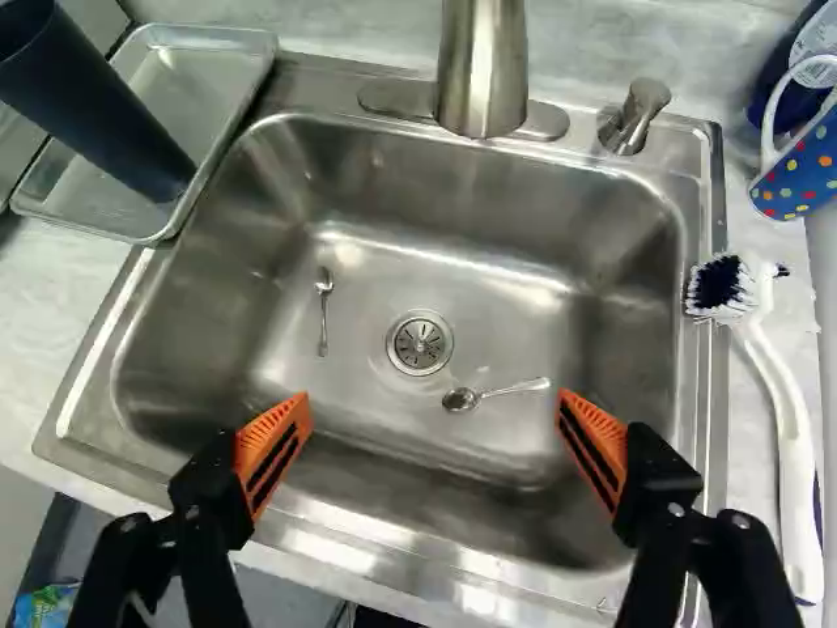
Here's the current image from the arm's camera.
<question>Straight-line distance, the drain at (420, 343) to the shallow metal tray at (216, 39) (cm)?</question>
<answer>Roughly 52.6 cm.</answer>
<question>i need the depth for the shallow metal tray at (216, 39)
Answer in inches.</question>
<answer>Maybe 16.5 in.</answer>
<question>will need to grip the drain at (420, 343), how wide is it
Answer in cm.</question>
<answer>roughly 11.6 cm</answer>
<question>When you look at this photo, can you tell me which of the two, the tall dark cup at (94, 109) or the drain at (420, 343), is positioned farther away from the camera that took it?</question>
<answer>The drain is the more distant one.</answer>
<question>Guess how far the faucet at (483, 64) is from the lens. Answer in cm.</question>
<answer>14.9 cm or so.</answer>
